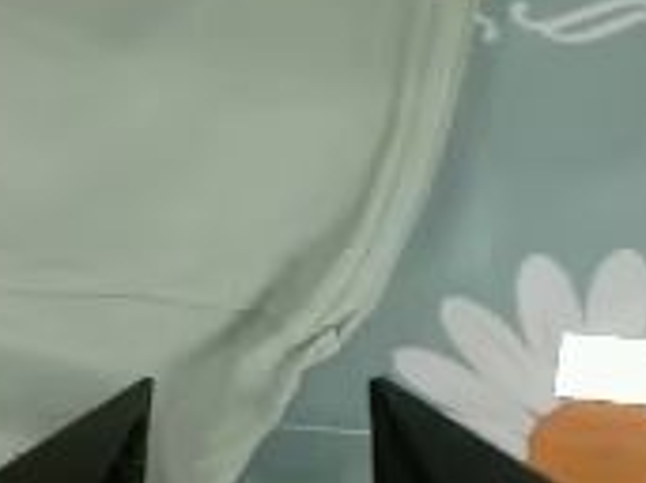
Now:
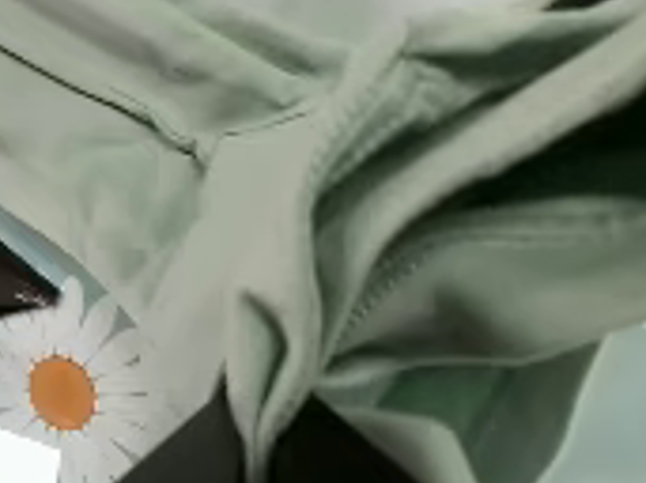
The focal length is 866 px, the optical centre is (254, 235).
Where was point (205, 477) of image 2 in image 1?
on the gripper
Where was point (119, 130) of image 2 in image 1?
out of view
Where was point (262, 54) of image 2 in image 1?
out of view
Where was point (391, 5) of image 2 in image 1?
out of view
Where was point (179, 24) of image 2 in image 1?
out of view
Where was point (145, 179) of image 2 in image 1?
out of view
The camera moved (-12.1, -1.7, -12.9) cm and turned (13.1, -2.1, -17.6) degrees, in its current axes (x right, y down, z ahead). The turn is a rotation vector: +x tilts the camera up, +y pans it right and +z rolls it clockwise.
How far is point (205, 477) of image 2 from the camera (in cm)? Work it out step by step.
Match in image 1: it moves with the camera, so can't triangulate
Depth by eye ≈ 14.1 cm
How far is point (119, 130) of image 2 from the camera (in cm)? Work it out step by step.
Match in image 1: out of view, so can't triangulate
Depth by eye ≈ 40.7 cm
